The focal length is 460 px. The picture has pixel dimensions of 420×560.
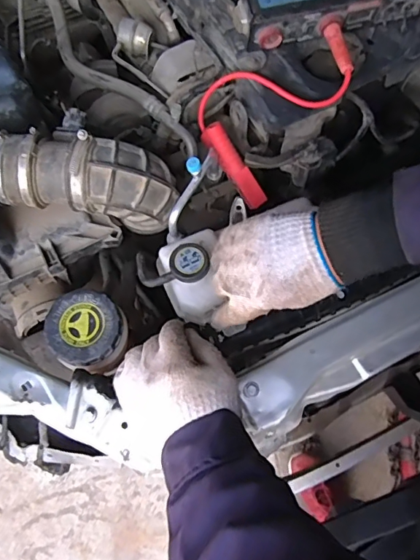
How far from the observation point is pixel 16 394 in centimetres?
49.2

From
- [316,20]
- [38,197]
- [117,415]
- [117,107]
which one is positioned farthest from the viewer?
[117,107]

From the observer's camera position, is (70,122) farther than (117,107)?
No

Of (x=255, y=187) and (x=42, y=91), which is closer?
(x=255, y=187)

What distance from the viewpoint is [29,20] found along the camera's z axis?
0.901m

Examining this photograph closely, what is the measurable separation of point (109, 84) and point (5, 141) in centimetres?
23.5

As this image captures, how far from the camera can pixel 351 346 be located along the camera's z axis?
53.3 cm

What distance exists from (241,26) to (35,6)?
0.529 metres

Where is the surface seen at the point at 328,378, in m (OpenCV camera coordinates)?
(0.132, 0.109, 0.535)

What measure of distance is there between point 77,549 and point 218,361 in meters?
1.158

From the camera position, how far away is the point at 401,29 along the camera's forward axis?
66.2cm

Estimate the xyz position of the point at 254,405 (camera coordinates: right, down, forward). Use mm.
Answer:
(46, 131, 504)

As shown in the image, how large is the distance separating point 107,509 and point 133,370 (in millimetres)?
1068

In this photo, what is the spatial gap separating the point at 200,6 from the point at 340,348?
1.822 feet

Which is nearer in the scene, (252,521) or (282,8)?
(252,521)

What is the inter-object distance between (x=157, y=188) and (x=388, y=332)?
1.051 feet

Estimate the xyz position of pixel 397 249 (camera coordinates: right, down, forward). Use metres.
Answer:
(0.163, -0.028, 0.413)

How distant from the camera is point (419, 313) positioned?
548mm

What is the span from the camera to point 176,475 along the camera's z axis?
41.4 centimetres

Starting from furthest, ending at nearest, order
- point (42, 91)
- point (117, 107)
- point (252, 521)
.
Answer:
point (42, 91) > point (117, 107) > point (252, 521)

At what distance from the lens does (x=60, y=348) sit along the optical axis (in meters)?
0.527

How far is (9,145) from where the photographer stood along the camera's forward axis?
53.3 centimetres

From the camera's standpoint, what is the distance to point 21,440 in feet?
2.343
